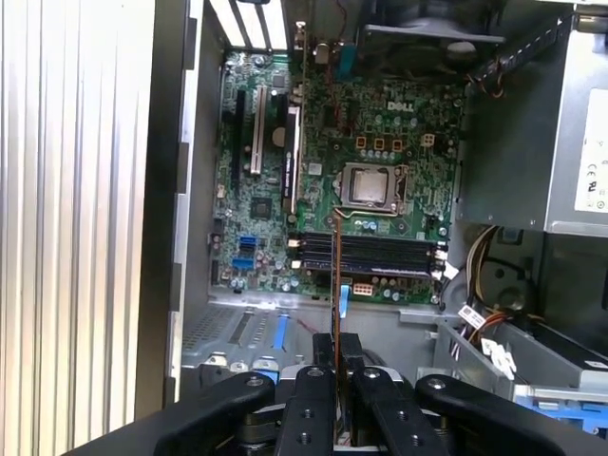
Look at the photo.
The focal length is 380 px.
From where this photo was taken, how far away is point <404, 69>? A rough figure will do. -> approximately 0.31 m
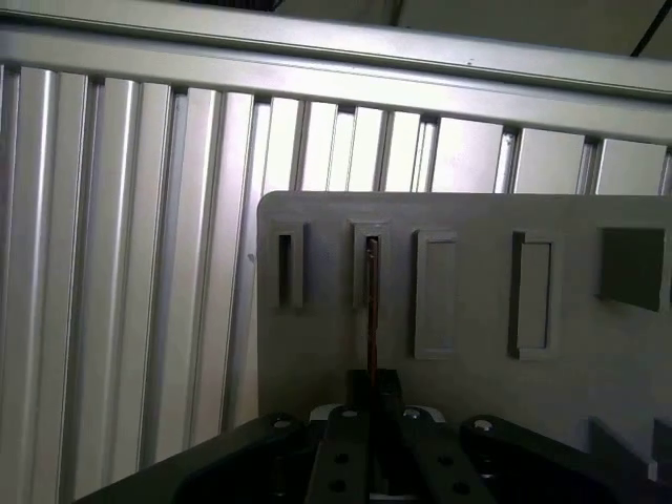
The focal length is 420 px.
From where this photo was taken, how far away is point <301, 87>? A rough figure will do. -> approximately 0.19 m
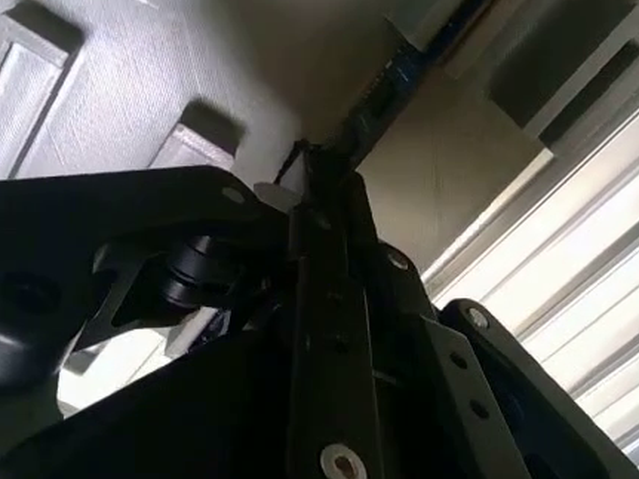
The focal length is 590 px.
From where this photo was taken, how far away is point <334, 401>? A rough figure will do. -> approximately 0.07 m
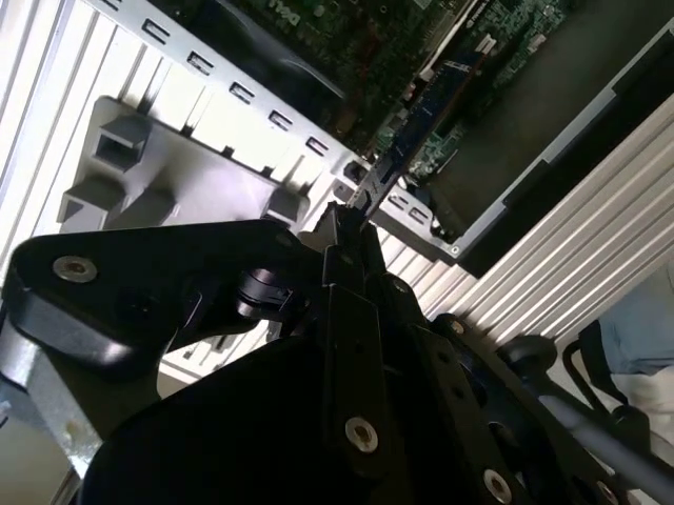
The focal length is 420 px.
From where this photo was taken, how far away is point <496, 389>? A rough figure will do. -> approximately 0.10 m
